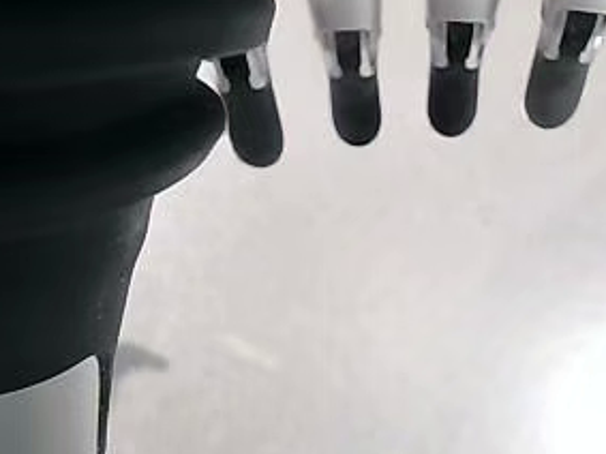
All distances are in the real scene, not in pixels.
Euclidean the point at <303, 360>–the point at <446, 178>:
22cm
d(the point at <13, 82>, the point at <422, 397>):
56cm
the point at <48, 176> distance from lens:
5cm
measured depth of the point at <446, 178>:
62cm
